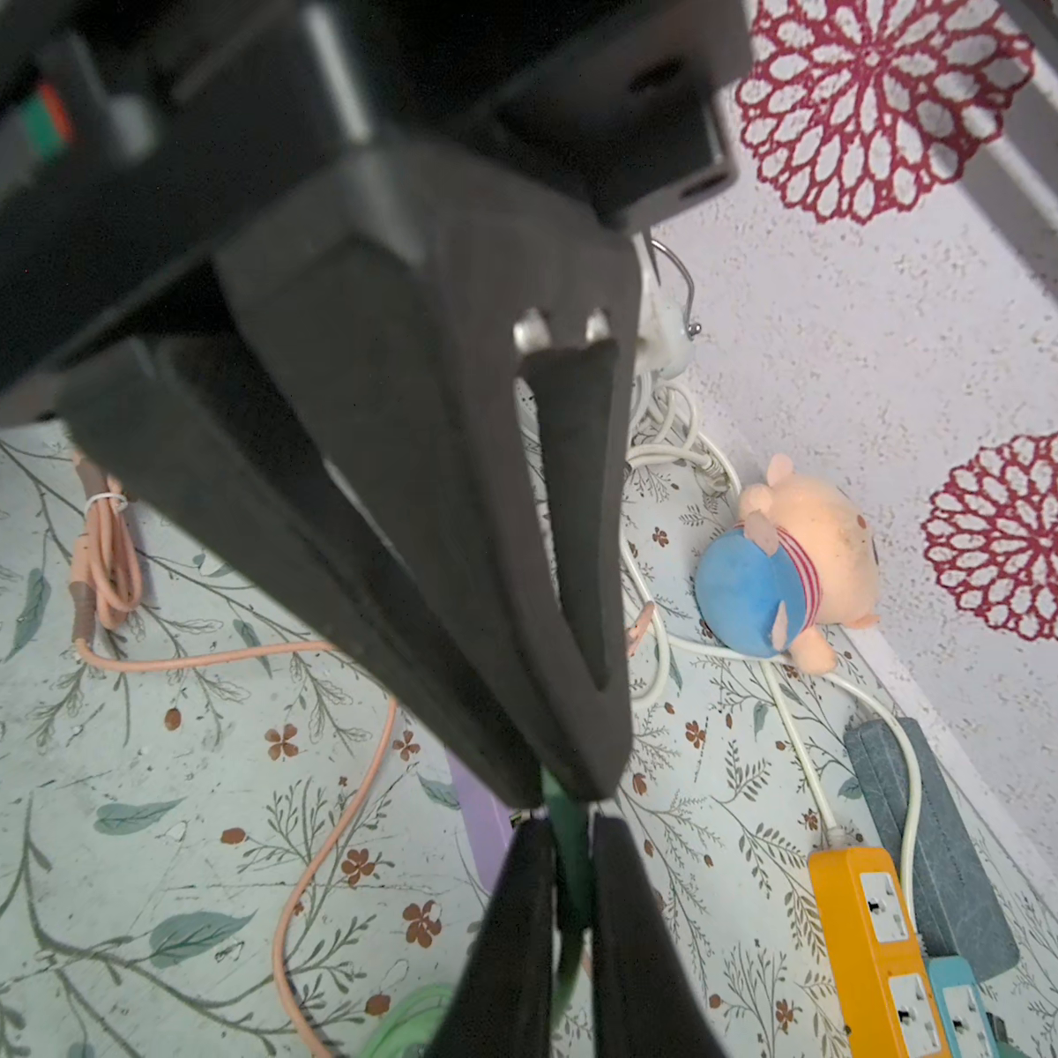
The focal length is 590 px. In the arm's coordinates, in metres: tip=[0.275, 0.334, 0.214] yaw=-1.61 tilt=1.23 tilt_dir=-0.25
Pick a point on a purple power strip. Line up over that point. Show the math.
Purple power strip: pixel (488, 824)
Spot straight below the gripper: (313, 969)
Error right in the image: about 0.064 m
Error up in the image: about 0.056 m
Image right, in the arm's axes = (cos(yaw), sin(yaw)) = (cos(-1.61), sin(-1.61)) = (-0.039, -0.999)
Image up, in the arm's axes = (-sin(yaw), cos(yaw)) = (0.999, -0.039)
Move = error right * image right + error up * image up = 0.064 * (-0.039, -0.999) + 0.056 * (0.999, -0.039) = (0.053, -0.066) m
New position = tip + move = (0.275, 0.334) + (0.053, -0.066) = (0.328, 0.268) m
Length of the move = sqrt(0.053^2 + (-0.066)^2) = 0.085 m
Already lined up (within 0.02 m)? 0.085 >= 0.02, so no
